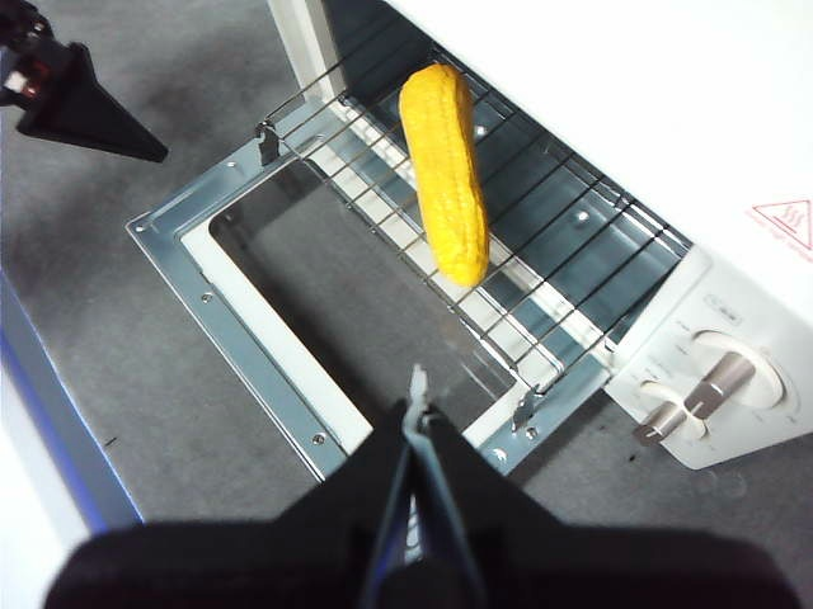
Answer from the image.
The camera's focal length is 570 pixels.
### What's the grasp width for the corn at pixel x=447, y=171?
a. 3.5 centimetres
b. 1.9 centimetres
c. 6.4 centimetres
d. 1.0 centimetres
a

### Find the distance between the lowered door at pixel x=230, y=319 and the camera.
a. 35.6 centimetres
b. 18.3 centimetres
a

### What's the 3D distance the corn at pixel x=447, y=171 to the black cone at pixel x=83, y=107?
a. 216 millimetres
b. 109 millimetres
a

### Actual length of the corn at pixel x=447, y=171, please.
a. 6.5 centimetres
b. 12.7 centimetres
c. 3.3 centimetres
b

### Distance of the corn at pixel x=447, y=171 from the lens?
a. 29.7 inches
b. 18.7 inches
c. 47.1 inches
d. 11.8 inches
d

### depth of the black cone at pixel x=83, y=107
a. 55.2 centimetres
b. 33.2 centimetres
b

